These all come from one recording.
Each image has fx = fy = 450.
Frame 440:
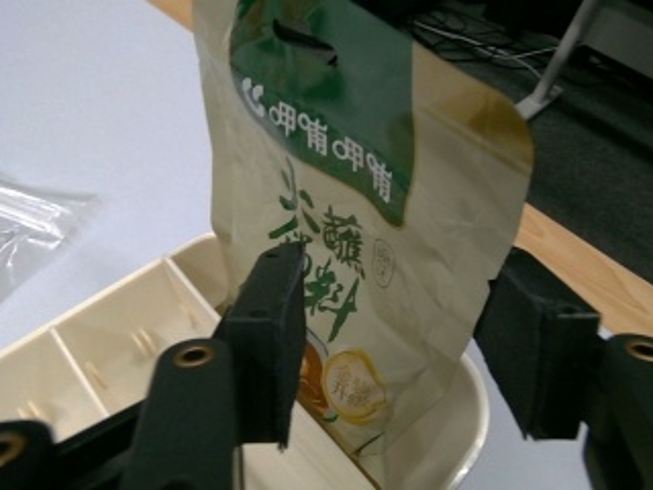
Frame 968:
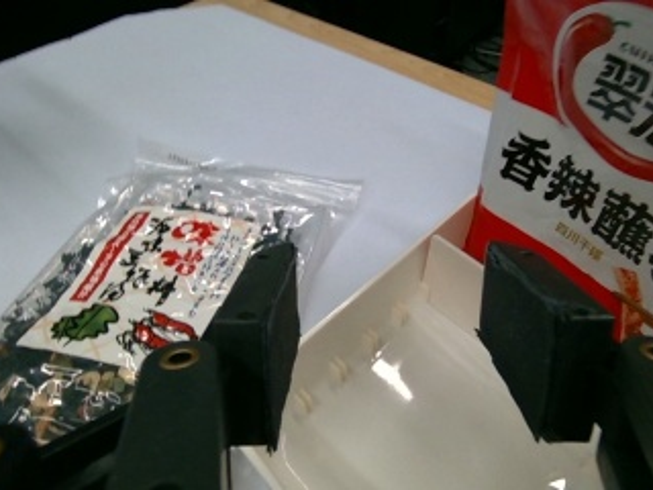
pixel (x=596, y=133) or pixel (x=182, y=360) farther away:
pixel (x=596, y=133)
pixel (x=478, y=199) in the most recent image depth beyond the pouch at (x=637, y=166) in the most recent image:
8.5 cm
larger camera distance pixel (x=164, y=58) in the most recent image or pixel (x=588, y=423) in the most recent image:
pixel (x=164, y=58) in the most recent image
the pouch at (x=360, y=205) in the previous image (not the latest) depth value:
12.1 cm
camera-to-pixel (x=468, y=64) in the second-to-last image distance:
164.8 cm
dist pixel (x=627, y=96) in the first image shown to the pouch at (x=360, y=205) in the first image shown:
198.5 cm
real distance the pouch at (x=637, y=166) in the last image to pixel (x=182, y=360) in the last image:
17.9 cm
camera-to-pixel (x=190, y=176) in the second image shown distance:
36.4 cm
